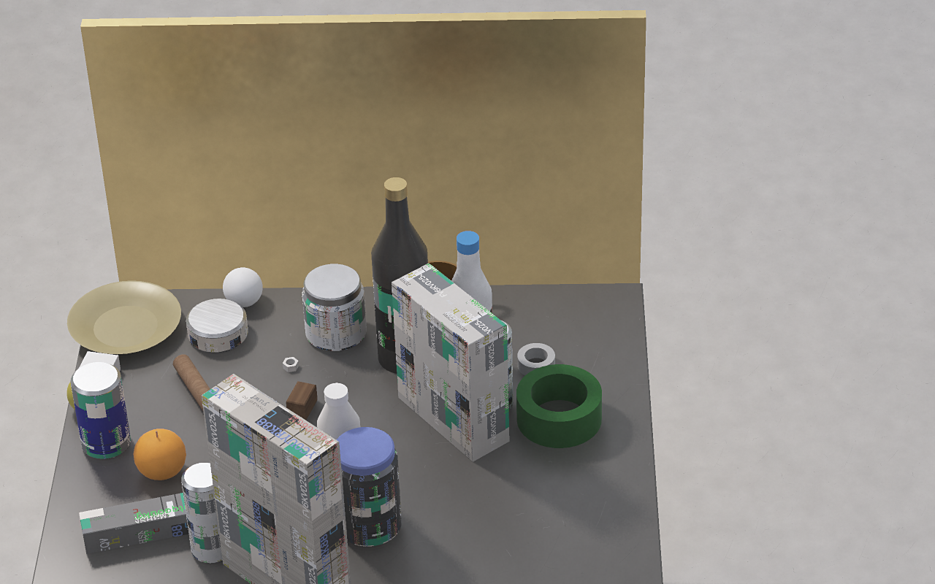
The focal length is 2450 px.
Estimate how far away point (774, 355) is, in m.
4.75
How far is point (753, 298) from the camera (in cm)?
489.0
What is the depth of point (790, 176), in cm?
519.6
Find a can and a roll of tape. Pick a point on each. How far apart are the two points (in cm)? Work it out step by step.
Can: at (217, 325), depth ≈ 342.8 cm
Roll of tape: at (534, 353), depth ≈ 340.6 cm
Gap in the image plane ≈ 44.4 cm
Depth gap = 342.8 - 340.6 = 2.2 cm
Distance = sqrt(gap in the image plane^2 + depth gap^2) = sqrt(44.4^2 + 2.2^2) = 44.5 cm
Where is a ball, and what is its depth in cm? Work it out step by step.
Position in the image: (242, 287)
Edge pixels: (226, 277), (260, 295)
Size in pixels = sqrt((260 - 226)^2 + (295 - 277)^2) = 38 px
Real size ≈ 5.5 cm
Depth = focal length * real size / size in pixels = 2450 * 5.5 / 38 = 354.6 cm
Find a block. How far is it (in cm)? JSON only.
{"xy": [302, 399], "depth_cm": 331.2}
